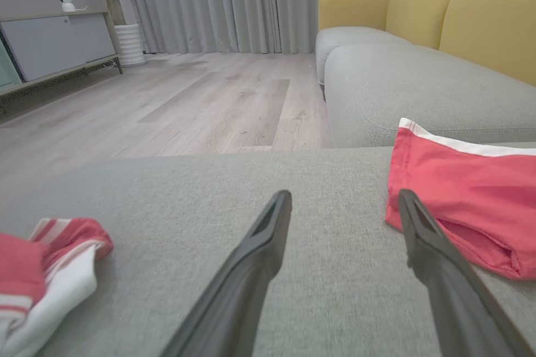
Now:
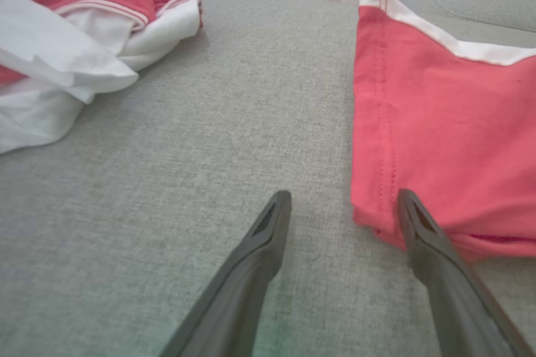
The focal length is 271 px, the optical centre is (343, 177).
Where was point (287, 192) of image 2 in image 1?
moved
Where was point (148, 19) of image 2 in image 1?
[33, 300]
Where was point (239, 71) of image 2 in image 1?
[147, 333]
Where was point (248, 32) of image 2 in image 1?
[164, 250]
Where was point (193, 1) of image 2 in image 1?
[89, 254]
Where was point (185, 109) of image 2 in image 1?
out of view
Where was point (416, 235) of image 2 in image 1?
on the gripper
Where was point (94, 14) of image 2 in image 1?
out of view
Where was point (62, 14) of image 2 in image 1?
out of view
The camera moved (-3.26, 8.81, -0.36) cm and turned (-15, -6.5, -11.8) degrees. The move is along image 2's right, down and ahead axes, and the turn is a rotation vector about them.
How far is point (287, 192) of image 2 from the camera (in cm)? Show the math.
In image 1: it moved, so can't triangulate
Depth by eye: about 10.2 cm
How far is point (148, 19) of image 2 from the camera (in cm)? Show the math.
In image 1: (33, 300)
Lens distortion: too large to triangulate
Depth by eye: about 15.6 cm
